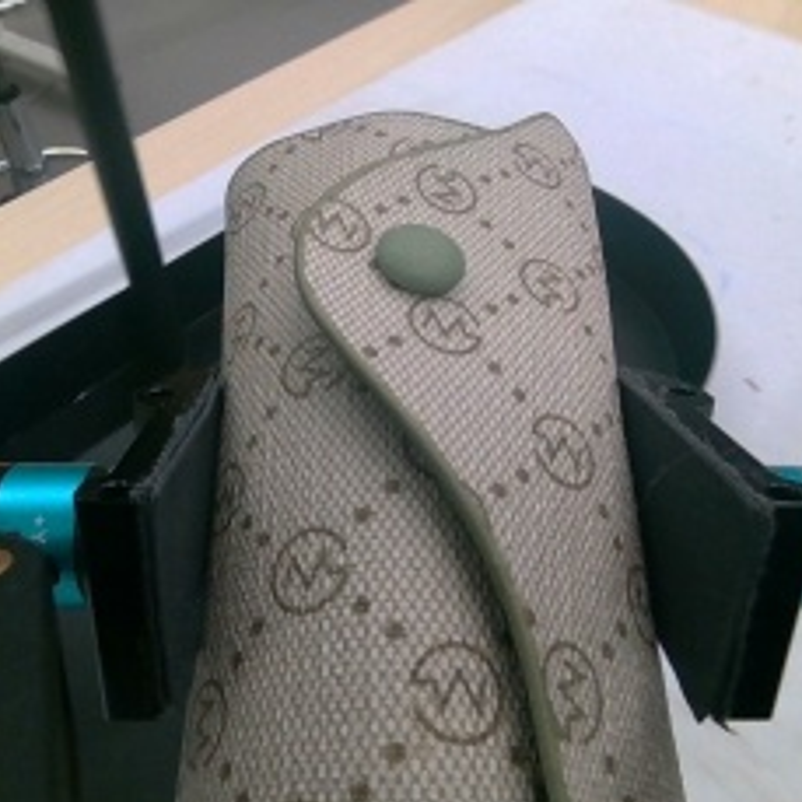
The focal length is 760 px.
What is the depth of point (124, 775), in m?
0.180
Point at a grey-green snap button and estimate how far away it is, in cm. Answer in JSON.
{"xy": [415, 257], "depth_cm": 9.5}
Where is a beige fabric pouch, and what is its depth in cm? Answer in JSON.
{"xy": [425, 702], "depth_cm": 7.4}
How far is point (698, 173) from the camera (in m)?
0.332
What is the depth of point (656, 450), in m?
0.093
